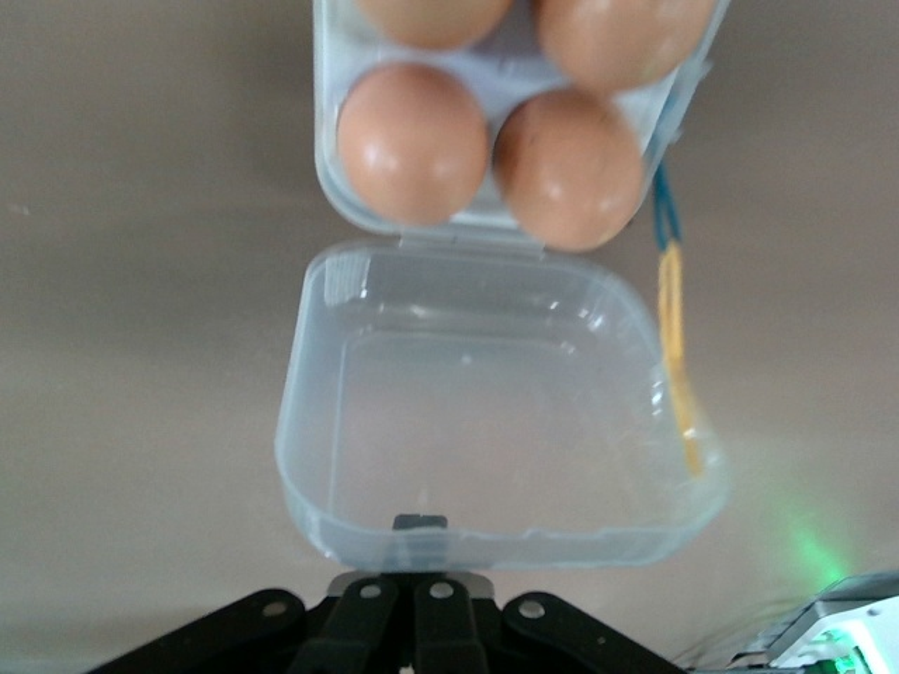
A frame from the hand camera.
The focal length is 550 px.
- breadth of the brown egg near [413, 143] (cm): 4.0
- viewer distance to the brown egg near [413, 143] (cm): 13.7
